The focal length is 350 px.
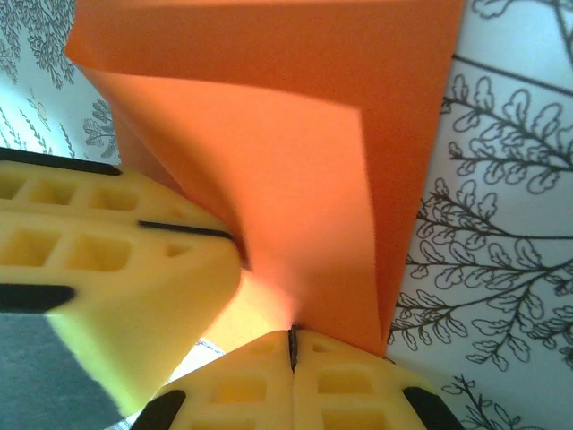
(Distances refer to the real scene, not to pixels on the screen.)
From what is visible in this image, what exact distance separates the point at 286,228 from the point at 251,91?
1.12 inches

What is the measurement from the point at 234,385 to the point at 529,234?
6.0cm

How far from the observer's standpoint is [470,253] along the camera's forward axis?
0.057 meters

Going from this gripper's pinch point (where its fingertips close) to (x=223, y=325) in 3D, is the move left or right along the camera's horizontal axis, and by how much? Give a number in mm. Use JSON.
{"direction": "left", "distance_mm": 23}

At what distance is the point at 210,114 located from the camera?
7.1 cm

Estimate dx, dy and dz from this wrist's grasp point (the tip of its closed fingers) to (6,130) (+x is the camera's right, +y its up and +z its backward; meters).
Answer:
(-0.152, 0.081, -0.091)

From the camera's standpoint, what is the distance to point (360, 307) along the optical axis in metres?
0.073

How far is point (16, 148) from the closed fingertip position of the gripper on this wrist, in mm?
188

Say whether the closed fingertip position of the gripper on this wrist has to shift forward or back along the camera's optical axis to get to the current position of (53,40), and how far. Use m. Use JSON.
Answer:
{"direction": "forward", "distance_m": 0.023}

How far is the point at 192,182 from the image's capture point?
0.088 m

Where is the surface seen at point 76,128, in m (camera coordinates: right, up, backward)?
(-0.080, 0.032, -0.130)

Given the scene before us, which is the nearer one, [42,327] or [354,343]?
[42,327]

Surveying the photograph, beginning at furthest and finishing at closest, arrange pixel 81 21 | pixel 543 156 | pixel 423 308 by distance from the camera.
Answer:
pixel 81 21, pixel 423 308, pixel 543 156

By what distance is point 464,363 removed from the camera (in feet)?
0.213

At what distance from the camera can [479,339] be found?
6.1cm

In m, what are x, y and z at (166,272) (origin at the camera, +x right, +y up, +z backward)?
(-0.024, -0.011, -0.068)

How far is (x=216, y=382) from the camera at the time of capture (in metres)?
0.067

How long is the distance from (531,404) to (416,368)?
0.020 meters

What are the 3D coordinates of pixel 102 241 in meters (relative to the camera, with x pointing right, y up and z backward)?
(-0.038, -0.005, -0.071)

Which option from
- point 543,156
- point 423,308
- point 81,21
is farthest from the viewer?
point 81,21

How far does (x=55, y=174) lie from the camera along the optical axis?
0.275 ft

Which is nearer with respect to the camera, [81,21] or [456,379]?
[456,379]

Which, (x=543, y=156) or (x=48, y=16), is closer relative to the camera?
(x=543, y=156)

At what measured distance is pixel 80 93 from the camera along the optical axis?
0.388ft

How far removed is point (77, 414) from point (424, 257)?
7.4cm

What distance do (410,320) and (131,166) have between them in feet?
0.312

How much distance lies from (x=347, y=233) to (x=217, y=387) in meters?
0.039
